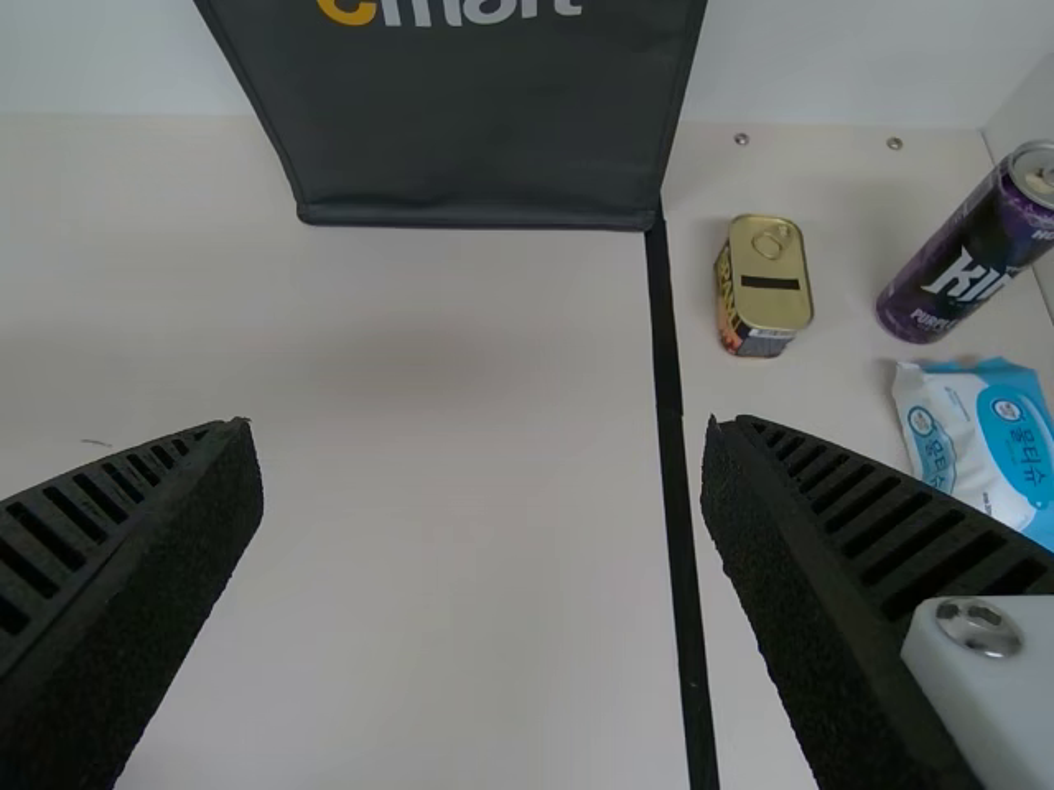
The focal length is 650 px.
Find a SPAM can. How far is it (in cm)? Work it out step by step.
Pixel: (763, 272)
Opposite edges: (760, 215), (767, 355)
Apparent size = √((767 − 760)² + (355 − 215)²) = 140 px
Actual size ≈ 10.7 cm
Distance = focal length × actual size / apparent size = 650 × 10.7 / 140 = 49.7 cm
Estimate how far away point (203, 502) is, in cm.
9.3
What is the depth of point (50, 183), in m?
0.550
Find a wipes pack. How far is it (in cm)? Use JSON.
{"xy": [975, 423], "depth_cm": 41.5}
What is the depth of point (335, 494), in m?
0.441
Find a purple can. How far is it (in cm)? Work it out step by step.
Pixel: (997, 234)
Opposite edges: (952, 218), (1012, 277)
Apparent size = √((1012 − 952)² + (277 − 218)²) = 84 px
Actual size ≈ 5.3 cm
Distance = focal length × actual size / apparent size = 650 × 5.3 / 84 = 41.0 cm
